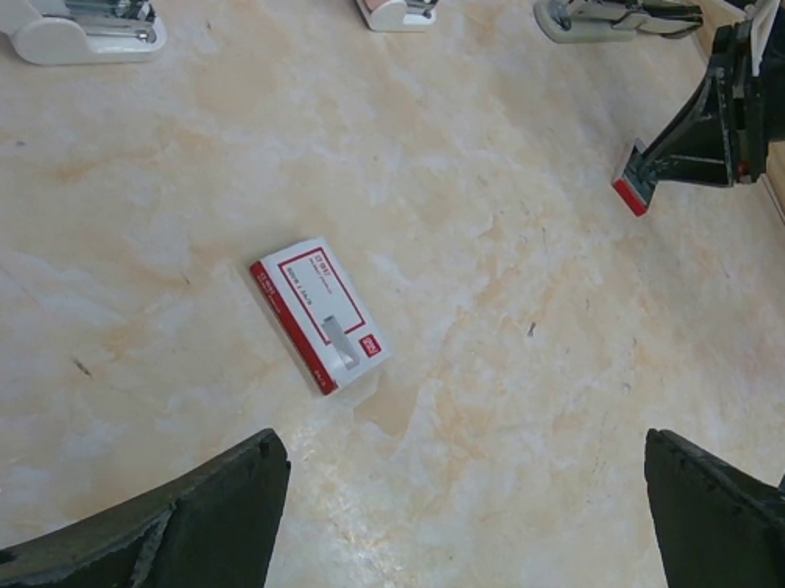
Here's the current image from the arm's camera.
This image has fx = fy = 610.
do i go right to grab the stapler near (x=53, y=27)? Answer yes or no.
No

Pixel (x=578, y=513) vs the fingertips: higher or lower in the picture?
Lower

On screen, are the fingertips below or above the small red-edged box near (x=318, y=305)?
Below

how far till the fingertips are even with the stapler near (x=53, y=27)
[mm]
Around 170 millimetres

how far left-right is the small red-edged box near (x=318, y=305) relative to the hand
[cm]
Left by 6.9 centimetres

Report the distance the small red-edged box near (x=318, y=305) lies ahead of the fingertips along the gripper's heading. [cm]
Around 12.3 centimetres

